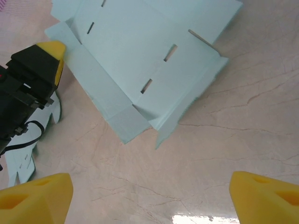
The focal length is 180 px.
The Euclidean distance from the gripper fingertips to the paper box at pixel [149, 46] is 16.5 centimeters.
